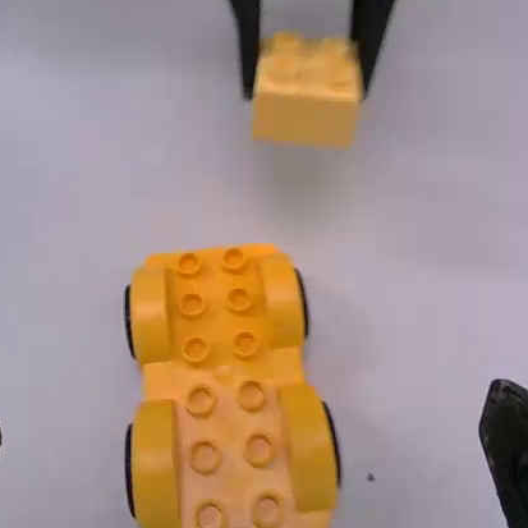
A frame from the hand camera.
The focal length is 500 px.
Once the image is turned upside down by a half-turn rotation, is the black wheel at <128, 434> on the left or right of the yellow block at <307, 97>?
right

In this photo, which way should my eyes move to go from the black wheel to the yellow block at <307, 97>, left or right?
right

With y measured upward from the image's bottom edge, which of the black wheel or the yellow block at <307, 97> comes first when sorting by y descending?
the yellow block

